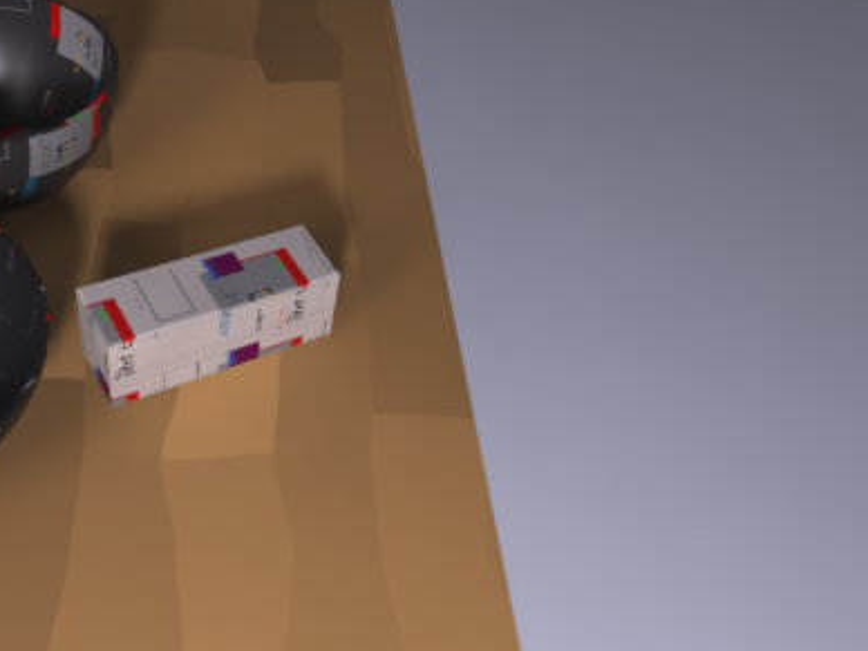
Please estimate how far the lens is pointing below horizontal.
46°
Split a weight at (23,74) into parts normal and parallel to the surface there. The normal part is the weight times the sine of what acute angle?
29°
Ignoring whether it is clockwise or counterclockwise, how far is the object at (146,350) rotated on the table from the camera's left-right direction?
33°
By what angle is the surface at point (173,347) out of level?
90°
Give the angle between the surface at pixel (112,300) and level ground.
0°
